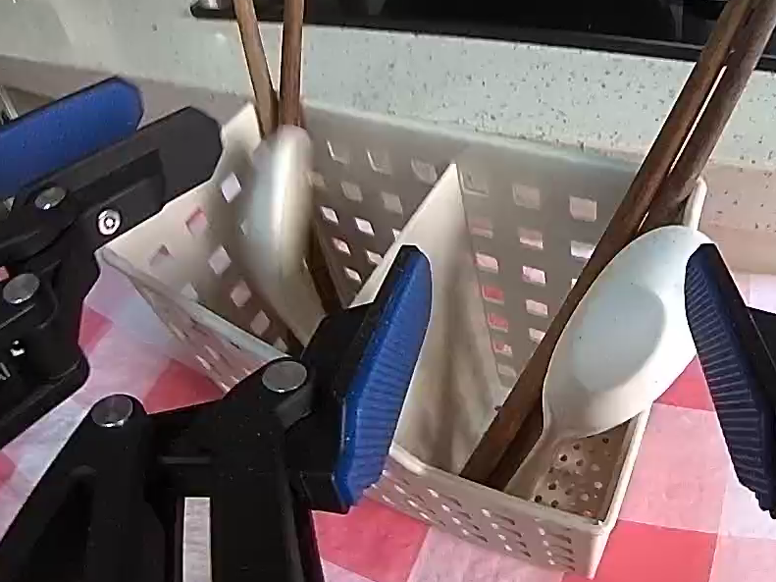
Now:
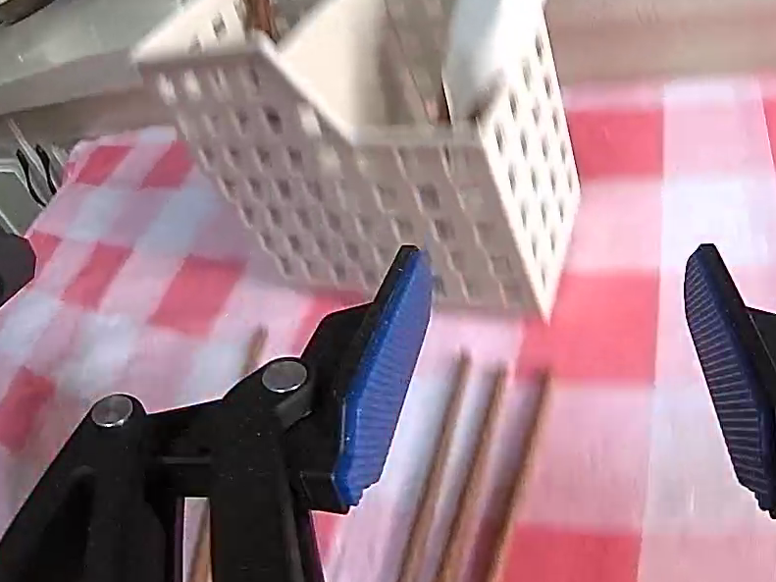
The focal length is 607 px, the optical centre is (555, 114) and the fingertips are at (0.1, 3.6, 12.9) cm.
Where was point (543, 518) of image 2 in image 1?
out of view
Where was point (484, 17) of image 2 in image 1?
[620, 364]
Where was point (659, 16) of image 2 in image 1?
out of view
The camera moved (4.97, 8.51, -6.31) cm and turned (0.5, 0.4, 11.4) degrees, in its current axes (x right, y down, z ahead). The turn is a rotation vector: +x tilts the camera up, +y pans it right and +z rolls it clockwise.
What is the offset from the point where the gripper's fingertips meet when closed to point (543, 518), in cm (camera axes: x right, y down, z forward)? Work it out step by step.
Same point in image 1: out of view, so can't triangulate
Estimated depth ≈ 17.7 cm
Right of the camera ≈ -0.4 cm
Down from the camera ≈ 14.1 cm
From the fingertips = (right, down, depth) - fingertips = (-0.4, 14.1, 17.7) - (0.1, 3.6, 12.9) = (-0.5, 10.5, 4.8) cm
Between the fingers? no
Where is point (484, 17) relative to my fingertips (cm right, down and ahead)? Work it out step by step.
Same point in image 1: (620, 364)
Lens distortion: significant, but it mostly cancels in the depth
With the camera's turn undone = (620, 364) rotated by (-0.5, -0.4, -11.4) degrees = (665, 352)
Shift in y = 352 - 17 = 335 px
Pixels from centre = 352 - 114 = 238 px
Depth = (focal length · move down - pixels from centre · move ahead) / shift = (607 · 8.51 - 238 · (-6.31)) / 335 = (5165.57 - (-1501.78)) / 335 = 6667.35 / 335 = 19.9 cm
Right of the camera = (x - centre x) · depth / focal length = (484 - 555) · 19.9 / 607 = -2.3 cm
Down from the camera = (y - centre y) · depth / focal length = (17 - 114) · 19.9 / 607 = -3.2 cm
From the fingertips = (right, down, depth) - fingertips = (-2.3, -3.2, 19.9) - (0.1, 3.6, 12.9) = (-2.4, -6.8, 7.0) cm
Between the fingers? no
